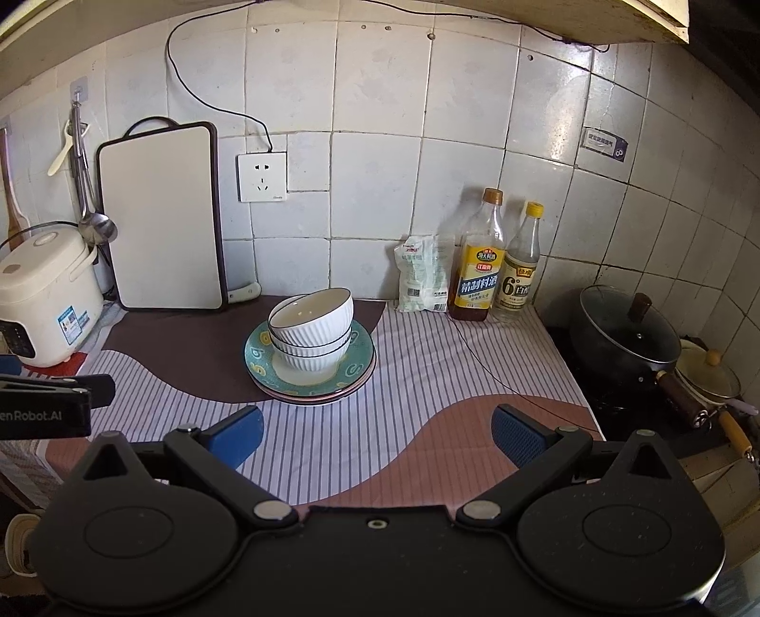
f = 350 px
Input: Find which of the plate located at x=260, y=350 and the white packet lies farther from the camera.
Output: white packet
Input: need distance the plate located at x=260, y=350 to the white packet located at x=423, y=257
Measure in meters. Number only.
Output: 0.342
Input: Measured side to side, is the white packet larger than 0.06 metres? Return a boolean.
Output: True
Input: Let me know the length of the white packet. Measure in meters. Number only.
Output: 0.142
